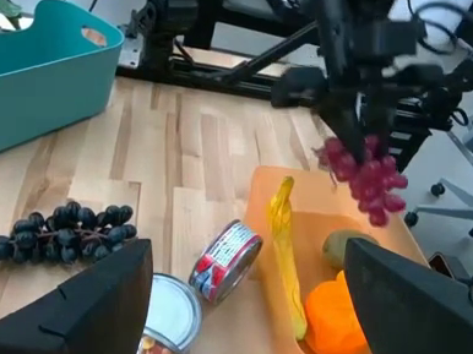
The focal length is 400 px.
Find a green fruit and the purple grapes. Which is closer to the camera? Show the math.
Green fruit: at (335, 250), depth ≈ 49.0 cm
Purple grapes: at (368, 180), depth ≈ 41.2 cm
Depths: 41.2 < 49.0
Closer to the camera: purple grapes
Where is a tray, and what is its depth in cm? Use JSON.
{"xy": [276, 332], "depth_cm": 39.8}
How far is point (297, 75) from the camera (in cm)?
40.3
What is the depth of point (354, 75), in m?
0.417
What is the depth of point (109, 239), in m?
0.411
